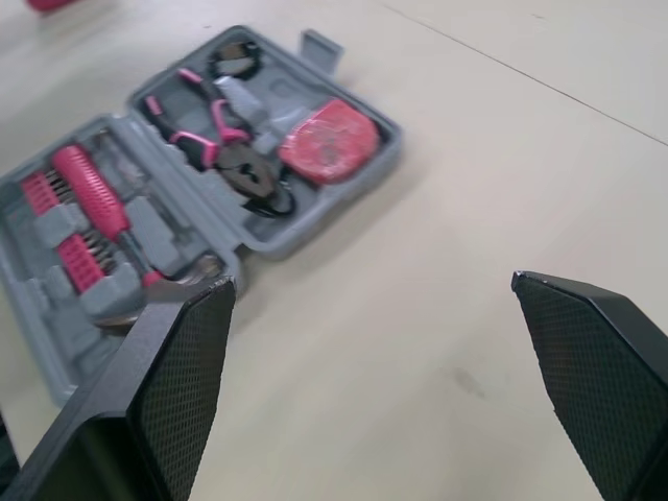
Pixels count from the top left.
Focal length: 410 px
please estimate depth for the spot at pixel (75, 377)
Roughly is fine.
22 cm, roughly.
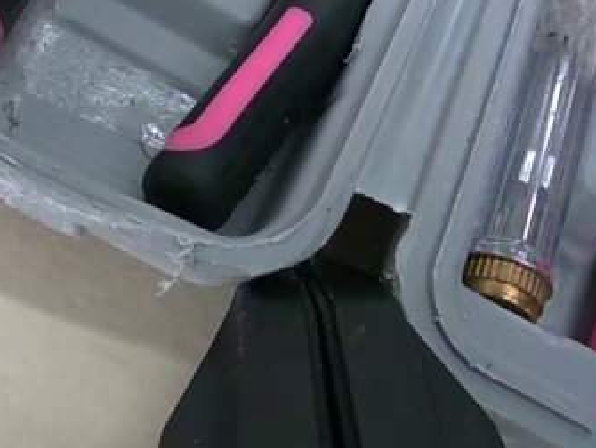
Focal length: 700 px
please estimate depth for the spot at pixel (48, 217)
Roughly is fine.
8 cm, roughly.
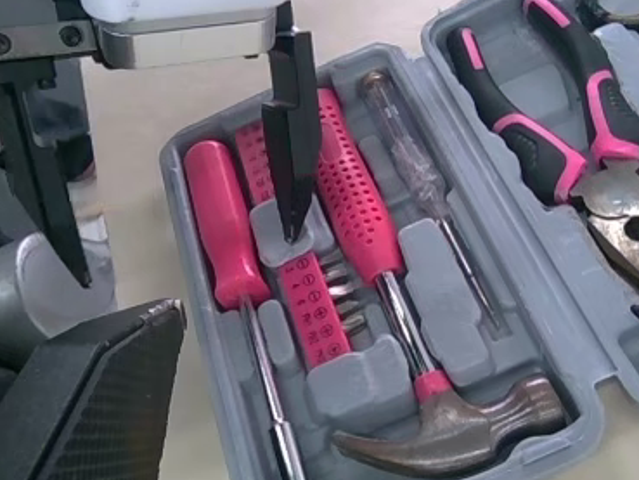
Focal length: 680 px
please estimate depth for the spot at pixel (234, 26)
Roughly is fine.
15 cm, roughly.
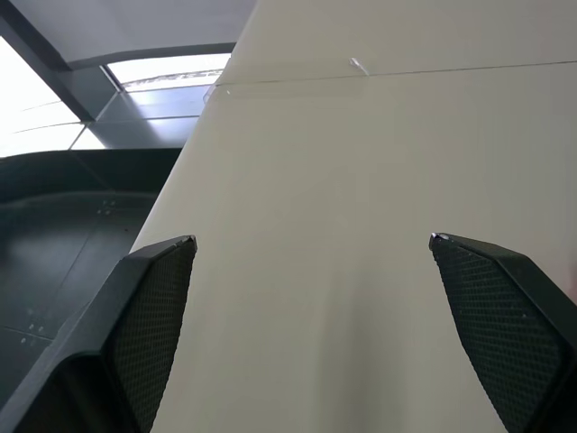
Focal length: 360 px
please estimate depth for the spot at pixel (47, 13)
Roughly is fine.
95 cm, roughly.
